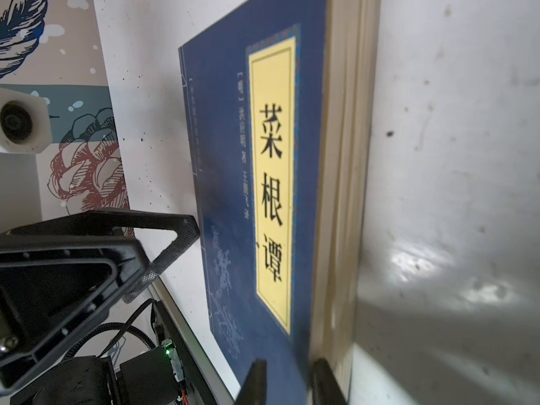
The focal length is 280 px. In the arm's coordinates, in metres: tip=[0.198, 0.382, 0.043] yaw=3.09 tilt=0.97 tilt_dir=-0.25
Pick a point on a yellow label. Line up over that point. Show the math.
Yellow label: pixel (272, 62)
Where the gripper would land: (298, 364)
Offset right in the image ≈ -0.018 m
Offset up in the image ≈ 0.091 m
Image right, in the arm's axes = (cos(yaw), sin(yaw)) = (cos(3.09), sin(3.09)) = (-0.999, 0.052)
Image up, in the arm's axes = (-sin(yaw), cos(yaw)) = (-0.052, -0.999)
Move = offset right × image right + offset up × image up = -0.018 × (-0.999, 0.052) + 0.091 × (-0.052, -0.999) = (0.013, -0.092) m
Goal = tip + move = (0.198, 0.382) + (0.013, -0.092) = (0.211, 0.290) m
Length of the move = √(0.013² + (-0.092)²) = 0.093 m
Lined up before the move (within 0.02 m)? 0.093 ≥ 0.02, so no
